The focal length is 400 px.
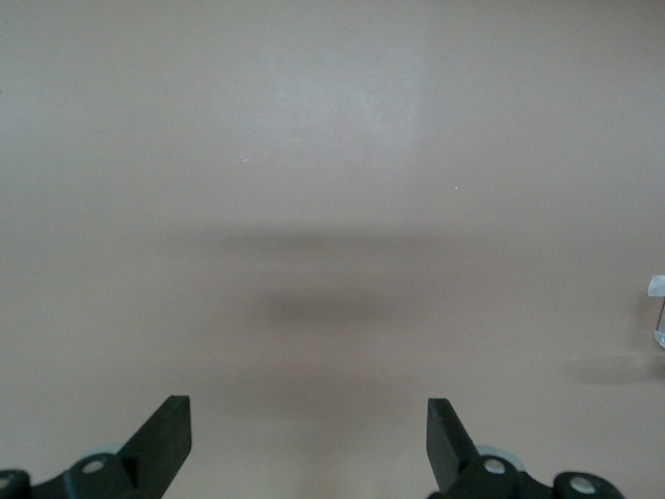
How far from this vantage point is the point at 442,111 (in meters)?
0.503

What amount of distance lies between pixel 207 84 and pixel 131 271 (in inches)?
10.66

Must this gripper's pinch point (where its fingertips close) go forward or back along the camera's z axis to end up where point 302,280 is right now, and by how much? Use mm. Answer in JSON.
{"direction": "forward", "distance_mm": 392}

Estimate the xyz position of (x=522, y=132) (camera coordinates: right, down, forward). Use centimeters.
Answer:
(23.7, -15.5, 50.9)

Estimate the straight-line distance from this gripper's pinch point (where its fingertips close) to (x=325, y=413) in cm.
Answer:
47.8

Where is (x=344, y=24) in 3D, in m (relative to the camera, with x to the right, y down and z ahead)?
(0.010, -0.275, 0.479)

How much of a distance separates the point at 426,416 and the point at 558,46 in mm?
529

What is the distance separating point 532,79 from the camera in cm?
49.4

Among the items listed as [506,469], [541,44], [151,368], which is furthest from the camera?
[151,368]

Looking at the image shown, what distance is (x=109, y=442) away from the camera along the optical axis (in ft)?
2.037

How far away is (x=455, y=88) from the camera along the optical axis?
497mm

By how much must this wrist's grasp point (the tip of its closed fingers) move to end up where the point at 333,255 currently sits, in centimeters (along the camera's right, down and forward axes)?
(0.7, -6.1, 38.4)

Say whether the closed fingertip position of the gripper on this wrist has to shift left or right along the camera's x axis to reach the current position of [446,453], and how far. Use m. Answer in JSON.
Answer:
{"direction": "right", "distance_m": 0.044}

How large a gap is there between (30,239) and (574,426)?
835 millimetres

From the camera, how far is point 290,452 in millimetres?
624

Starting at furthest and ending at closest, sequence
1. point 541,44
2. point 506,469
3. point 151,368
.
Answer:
point 151,368, point 541,44, point 506,469

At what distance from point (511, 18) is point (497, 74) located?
0.064m

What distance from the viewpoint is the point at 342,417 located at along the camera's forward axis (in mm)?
609

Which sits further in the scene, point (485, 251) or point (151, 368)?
point (151, 368)

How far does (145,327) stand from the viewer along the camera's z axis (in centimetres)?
57.4

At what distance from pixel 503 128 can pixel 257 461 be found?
601mm

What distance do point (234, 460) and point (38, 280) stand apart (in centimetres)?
39.0

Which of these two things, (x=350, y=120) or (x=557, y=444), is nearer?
(x=350, y=120)

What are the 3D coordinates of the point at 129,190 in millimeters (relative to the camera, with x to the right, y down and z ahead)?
(-272, -83, 527)

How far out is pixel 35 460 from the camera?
2.057ft

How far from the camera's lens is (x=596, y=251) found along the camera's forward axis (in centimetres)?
54.7
